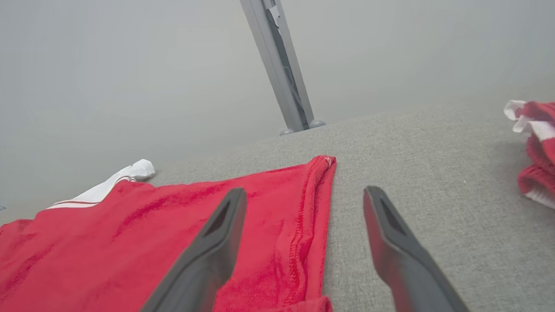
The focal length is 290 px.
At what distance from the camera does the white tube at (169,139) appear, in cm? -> I don't see any white tube in this image.
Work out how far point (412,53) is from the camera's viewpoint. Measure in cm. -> 58.0 cm.
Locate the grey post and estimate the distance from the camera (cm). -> (270,34), 61.5 cm
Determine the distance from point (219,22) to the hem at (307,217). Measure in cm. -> 52.3 cm.
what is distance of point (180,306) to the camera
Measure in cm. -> 6.5 cm.
